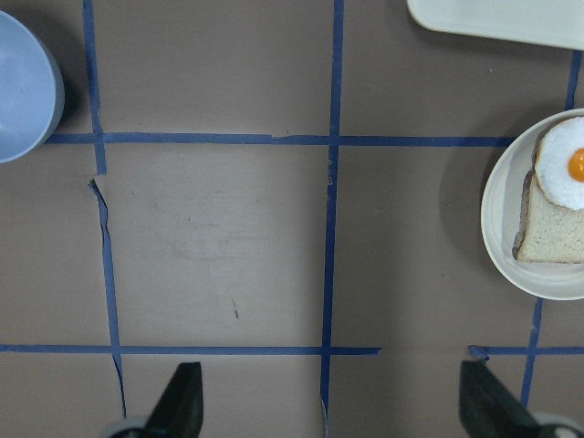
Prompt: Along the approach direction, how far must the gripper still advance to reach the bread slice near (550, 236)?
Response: Approximately 11.3 in.

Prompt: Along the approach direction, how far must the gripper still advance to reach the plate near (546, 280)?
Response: Approximately 11.8 in.

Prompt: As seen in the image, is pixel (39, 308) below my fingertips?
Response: No.

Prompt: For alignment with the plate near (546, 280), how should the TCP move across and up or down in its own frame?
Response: Go 10.2 in right and 1.6 in down.

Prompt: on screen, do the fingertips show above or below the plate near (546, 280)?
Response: The fingertips appear below the plate near (546, 280) in the camera image.

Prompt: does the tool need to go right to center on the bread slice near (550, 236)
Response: Yes.

